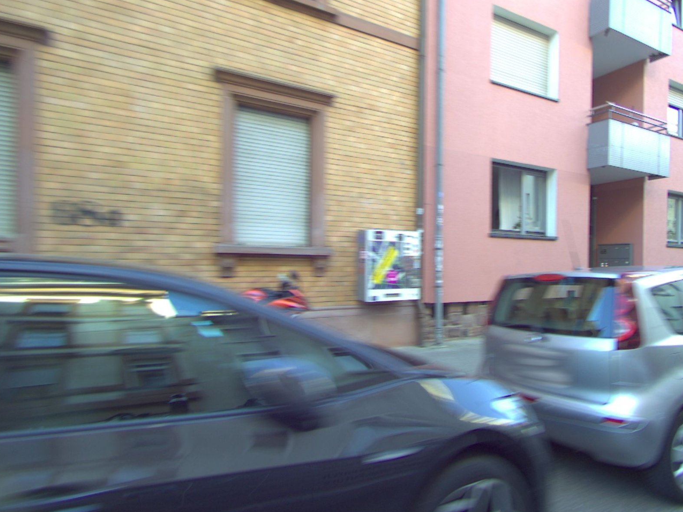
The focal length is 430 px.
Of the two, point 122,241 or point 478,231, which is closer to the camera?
point 122,241

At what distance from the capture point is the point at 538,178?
8.87 meters

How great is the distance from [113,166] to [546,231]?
7705 millimetres

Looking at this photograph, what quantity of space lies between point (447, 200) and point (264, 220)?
10.2 ft

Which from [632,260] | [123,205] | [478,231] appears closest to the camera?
[123,205]

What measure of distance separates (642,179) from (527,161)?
411cm

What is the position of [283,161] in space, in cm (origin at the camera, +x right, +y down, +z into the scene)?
(-81, -130, 615)

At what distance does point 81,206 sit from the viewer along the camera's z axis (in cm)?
489

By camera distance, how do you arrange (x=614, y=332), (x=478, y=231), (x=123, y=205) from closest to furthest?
1. (x=614, y=332)
2. (x=123, y=205)
3. (x=478, y=231)

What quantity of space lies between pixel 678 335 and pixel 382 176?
15.0ft

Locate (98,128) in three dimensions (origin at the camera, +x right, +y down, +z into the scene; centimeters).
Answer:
(-270, -137, 498)

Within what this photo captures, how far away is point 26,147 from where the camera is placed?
469 cm

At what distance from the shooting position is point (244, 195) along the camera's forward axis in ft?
19.2

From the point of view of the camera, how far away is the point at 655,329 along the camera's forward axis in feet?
8.75

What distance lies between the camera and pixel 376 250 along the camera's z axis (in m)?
6.17

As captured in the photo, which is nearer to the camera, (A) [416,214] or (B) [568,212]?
(A) [416,214]

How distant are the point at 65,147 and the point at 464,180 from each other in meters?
5.71

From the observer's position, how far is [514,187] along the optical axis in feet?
29.1

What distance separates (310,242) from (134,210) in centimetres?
223

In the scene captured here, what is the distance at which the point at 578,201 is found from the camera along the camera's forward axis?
8.79 metres

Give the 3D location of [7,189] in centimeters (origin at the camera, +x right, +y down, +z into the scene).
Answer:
(-351, -67, 476)

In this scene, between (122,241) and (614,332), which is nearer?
(614,332)

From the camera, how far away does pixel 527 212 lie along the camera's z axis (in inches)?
359
